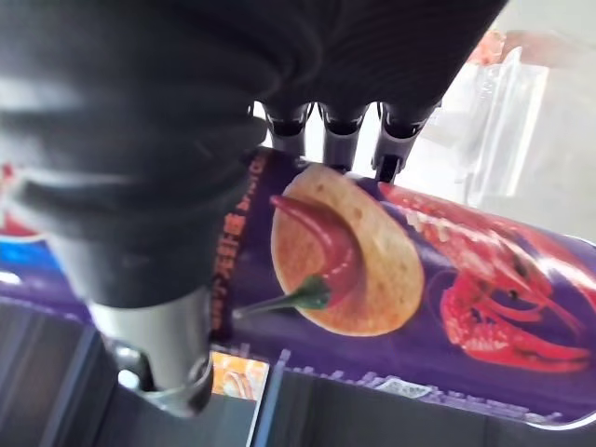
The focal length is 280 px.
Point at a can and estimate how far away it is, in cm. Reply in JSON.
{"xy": [386, 288], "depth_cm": 8.8}
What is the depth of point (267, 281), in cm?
8.3
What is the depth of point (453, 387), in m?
0.089
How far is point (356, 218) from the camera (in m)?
0.093
